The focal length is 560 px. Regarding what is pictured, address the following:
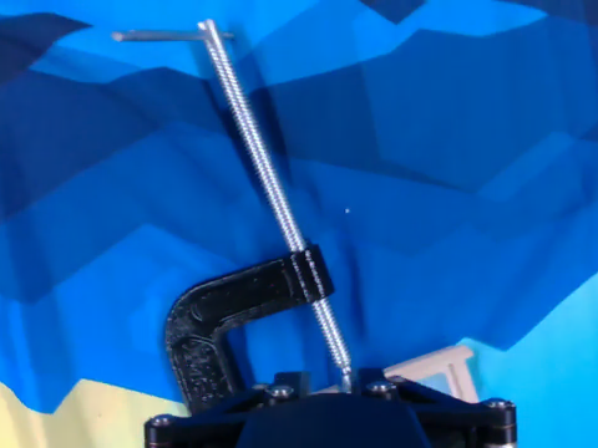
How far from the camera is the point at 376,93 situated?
0.387m

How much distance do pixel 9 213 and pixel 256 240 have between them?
16.6cm

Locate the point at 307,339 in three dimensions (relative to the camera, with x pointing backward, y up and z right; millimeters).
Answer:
(-404, -83, 6)

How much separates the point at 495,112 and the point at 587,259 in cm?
12.6

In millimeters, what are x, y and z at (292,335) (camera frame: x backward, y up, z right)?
(-404, -80, -5)

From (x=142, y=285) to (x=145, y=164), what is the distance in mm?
83

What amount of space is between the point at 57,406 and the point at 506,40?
1.323 feet

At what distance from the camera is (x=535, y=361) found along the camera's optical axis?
405 mm

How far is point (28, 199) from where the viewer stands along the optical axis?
0.394m

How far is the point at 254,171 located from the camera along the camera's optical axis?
0.390 m

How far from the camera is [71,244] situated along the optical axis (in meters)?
0.396

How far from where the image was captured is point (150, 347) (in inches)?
15.84

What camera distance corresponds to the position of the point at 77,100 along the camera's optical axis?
386mm

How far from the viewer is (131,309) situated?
1.313ft

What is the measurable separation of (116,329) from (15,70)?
0.607 feet

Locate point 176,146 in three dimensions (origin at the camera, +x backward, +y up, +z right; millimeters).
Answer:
(-385, 52, -82)

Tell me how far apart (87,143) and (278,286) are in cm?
15.9

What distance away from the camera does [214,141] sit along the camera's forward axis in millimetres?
386
